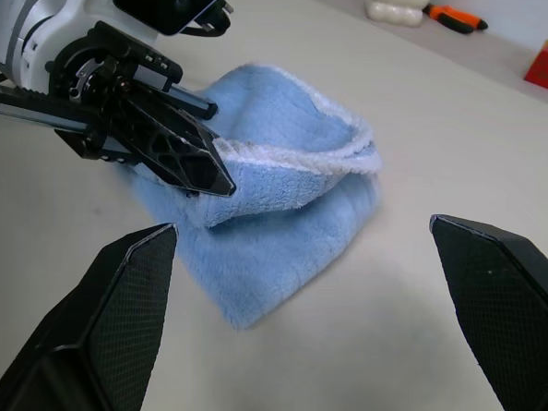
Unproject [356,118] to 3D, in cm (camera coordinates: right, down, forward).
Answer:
(4.8, -5.0, 21.1)

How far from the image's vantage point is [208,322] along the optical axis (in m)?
0.169

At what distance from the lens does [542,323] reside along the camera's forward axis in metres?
0.062

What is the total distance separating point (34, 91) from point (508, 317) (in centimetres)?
16.9

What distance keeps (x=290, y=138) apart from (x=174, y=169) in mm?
78

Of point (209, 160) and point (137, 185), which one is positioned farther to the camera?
point (137, 185)

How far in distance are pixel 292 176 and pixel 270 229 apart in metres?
0.047

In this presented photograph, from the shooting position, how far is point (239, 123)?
21.6 centimetres

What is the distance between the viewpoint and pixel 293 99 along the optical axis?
219 mm

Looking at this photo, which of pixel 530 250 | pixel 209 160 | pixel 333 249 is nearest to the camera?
pixel 530 250

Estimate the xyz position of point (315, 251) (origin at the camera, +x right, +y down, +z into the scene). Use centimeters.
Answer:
(2.2, 2.4, 19.2)

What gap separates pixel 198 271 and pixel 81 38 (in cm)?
12.1

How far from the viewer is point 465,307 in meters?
0.085

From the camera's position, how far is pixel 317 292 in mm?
186

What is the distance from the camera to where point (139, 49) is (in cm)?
16.1

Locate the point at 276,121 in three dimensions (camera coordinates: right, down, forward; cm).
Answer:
(0.2, -4.8, 21.1)

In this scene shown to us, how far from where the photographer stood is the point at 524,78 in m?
0.465

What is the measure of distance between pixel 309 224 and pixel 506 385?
13.4 cm

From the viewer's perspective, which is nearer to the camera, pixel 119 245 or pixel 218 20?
pixel 119 245

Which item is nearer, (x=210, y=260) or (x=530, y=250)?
(x=530, y=250)

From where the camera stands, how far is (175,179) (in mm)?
151

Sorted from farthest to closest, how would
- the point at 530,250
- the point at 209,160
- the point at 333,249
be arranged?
1. the point at 333,249
2. the point at 209,160
3. the point at 530,250

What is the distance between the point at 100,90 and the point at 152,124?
32mm
